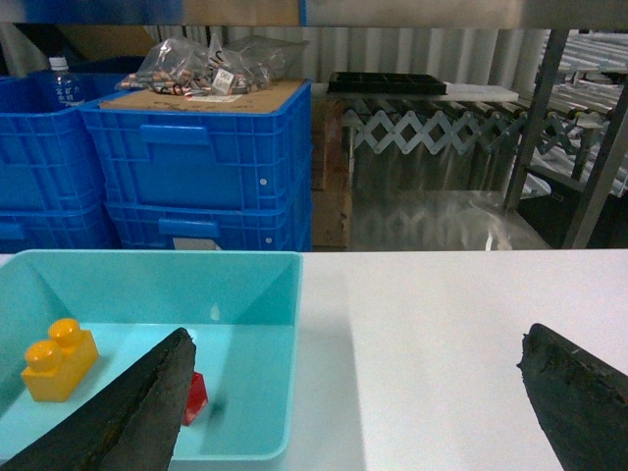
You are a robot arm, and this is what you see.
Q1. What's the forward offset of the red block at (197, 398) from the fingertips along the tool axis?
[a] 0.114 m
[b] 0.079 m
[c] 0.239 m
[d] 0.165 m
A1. d

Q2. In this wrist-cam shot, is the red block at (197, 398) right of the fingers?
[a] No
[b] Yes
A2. a

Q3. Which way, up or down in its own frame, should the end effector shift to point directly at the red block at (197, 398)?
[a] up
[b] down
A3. b

